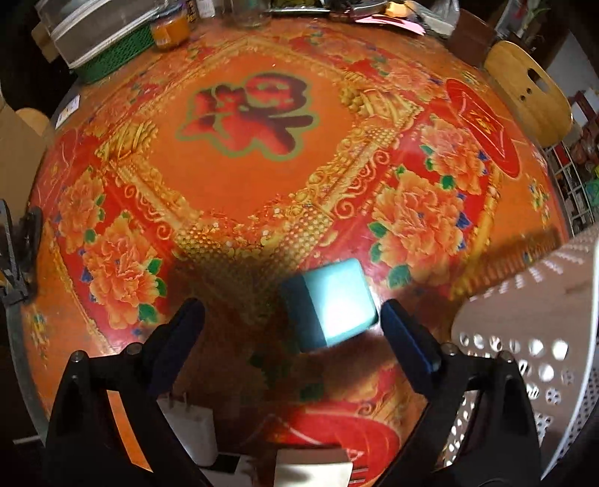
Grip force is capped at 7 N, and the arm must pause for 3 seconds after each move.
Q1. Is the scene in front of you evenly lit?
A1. No, some parts of the tabletop are bright while the edges of the view are dark.

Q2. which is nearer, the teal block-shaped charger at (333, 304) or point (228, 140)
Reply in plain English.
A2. Closer: the teal block-shaped charger at (333, 304)

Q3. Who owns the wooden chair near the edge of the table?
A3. Can't tell from the photo

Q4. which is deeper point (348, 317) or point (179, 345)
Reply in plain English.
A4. Point (348, 317) is further.

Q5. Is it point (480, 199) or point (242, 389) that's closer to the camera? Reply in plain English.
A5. Point (242, 389) is in front.

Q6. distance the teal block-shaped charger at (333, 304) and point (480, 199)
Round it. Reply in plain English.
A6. approx 19 cm

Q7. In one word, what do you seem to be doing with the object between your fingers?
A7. Grasping

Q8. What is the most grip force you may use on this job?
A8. The grip force may be at most 7 N.

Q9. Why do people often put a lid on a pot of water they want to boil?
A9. To trap heat so it boils faster

